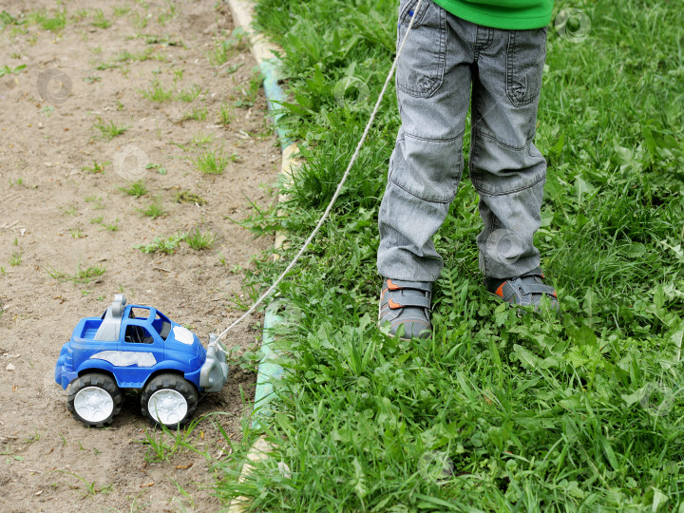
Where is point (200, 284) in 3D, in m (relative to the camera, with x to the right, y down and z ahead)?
(-0.60, 0.12, 2.96)

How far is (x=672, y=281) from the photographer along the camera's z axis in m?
2.78

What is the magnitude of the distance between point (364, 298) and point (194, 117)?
6.63 feet

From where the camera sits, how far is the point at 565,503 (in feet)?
6.07

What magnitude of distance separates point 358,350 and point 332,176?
1.12m

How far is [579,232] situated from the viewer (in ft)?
10.0

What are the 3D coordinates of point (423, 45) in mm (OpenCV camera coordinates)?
(258, -673, 2205)

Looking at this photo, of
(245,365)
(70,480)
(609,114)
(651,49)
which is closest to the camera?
(70,480)

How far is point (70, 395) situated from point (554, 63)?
133 inches

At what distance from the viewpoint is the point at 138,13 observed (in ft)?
17.9

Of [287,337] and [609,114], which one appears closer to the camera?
[287,337]

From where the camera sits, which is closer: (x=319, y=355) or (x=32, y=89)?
(x=319, y=355)

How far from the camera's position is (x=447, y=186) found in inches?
97.1

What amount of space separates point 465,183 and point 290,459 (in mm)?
1724

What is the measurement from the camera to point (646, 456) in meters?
1.95

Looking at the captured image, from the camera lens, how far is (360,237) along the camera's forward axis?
2991 millimetres

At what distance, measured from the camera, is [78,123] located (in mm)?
4126

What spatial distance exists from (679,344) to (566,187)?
44.4 inches

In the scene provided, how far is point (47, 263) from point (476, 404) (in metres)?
1.98

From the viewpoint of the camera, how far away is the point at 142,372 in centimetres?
219

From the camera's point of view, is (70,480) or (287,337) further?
(287,337)

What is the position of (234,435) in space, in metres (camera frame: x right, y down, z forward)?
(-0.36, 0.59, 2.28)

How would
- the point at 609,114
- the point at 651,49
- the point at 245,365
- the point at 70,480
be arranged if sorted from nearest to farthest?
the point at 70,480 → the point at 245,365 → the point at 609,114 → the point at 651,49
